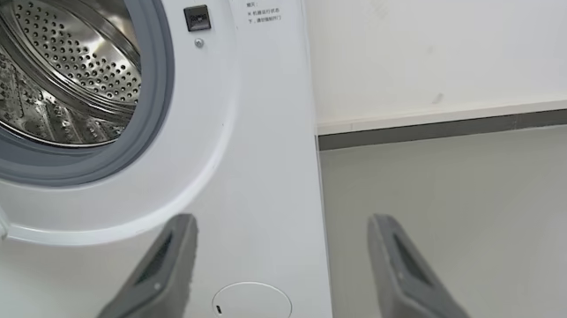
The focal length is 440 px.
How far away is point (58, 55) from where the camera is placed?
0.841 m

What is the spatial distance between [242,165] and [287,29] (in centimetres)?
15.3

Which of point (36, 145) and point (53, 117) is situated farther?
point (53, 117)

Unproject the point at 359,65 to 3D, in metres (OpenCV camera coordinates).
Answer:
(0.173, -0.214, 1.043)

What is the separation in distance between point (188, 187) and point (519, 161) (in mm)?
802

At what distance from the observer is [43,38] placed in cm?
82.5

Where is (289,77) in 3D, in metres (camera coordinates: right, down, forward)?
(0.005, -0.078, 0.434)

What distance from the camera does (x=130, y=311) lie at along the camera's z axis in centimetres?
8.0

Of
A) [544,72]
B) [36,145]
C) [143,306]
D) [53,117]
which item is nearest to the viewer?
[143,306]

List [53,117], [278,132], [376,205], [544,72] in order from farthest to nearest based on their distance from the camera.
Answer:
[544,72]
[376,205]
[53,117]
[278,132]

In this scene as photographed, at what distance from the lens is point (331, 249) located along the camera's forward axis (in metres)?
0.826

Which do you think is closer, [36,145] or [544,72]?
[36,145]

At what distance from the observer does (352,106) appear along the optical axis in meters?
1.093

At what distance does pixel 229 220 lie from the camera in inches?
20.75

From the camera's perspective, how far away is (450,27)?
3.280 feet

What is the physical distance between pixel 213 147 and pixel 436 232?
52.4cm

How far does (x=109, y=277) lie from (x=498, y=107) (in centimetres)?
93.9

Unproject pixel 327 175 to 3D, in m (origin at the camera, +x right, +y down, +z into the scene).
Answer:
(0.102, 0.041, 1.042)

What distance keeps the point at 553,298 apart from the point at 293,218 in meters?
0.461

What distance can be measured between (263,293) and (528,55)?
2.757 feet

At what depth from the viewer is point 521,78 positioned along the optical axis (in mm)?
1052

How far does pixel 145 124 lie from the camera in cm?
48.5

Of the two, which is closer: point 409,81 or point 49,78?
point 49,78
